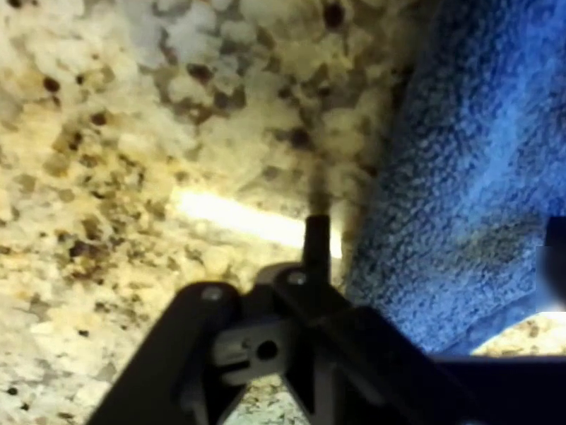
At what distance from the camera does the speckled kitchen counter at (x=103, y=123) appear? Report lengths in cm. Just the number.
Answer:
15.7
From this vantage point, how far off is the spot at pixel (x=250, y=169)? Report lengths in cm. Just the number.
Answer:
16.3
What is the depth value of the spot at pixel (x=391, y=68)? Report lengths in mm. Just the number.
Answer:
141
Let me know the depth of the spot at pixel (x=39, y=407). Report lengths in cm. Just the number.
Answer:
23.6
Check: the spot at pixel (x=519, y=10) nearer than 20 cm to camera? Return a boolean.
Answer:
True
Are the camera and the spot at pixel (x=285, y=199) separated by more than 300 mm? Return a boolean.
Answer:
False
